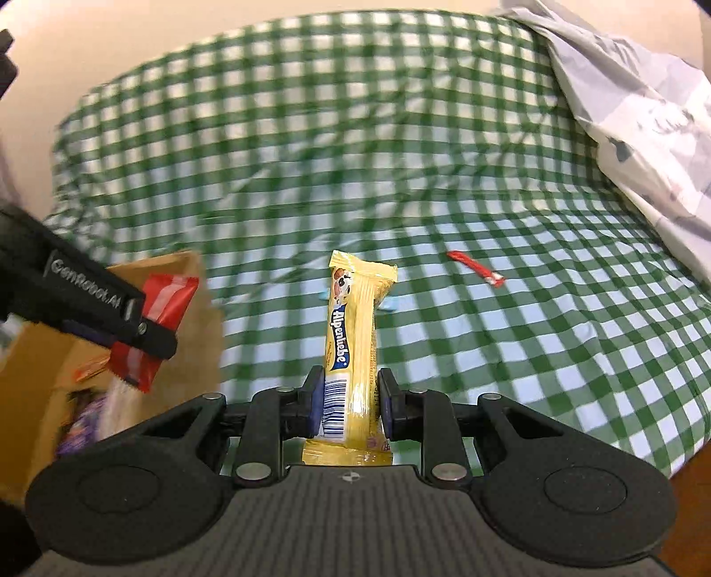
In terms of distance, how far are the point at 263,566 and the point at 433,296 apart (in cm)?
42.9

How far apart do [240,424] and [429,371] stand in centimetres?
29.7

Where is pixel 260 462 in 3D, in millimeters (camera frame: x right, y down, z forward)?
(-19, 34, 60)

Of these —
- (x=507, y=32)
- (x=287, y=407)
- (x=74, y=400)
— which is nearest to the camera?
(x=287, y=407)

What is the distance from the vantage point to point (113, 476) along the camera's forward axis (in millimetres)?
45

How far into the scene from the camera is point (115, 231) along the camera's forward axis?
582 millimetres

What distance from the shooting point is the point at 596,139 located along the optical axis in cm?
52.9

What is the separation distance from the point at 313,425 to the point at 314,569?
59 millimetres

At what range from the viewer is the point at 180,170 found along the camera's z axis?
0.566m

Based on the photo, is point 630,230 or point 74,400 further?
point 630,230

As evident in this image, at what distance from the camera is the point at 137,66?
1.532 feet

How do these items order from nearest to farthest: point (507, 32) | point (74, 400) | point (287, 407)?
point (287, 407) → point (74, 400) → point (507, 32)

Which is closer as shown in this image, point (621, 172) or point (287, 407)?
point (287, 407)

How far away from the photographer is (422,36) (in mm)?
503

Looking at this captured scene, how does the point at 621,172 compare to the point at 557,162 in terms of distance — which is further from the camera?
the point at 557,162

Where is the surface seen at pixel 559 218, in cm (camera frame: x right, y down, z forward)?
(41.7, -15.8, 56.3)

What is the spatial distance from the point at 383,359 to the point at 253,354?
0.162 meters

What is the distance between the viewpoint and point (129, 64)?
51.2cm

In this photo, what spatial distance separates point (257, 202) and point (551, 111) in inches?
26.65

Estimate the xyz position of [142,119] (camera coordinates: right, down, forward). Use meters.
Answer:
(-0.427, -0.362, 0.510)

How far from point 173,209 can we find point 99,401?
1.382 feet

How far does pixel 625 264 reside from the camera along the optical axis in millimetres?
444

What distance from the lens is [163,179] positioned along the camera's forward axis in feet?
1.863
